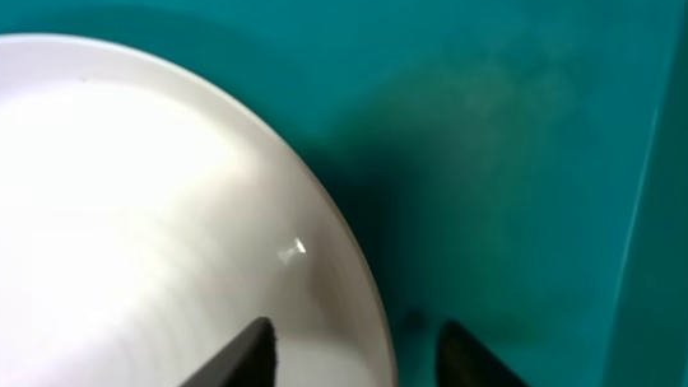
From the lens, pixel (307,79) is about 4.7 inches away.
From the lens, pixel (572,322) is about 4.4 inches away.
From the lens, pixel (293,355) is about 4.5 inches away.
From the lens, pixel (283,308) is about 4.5 inches away.
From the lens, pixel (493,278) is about 4.5 inches away.
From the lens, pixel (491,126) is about 4.5 inches away.
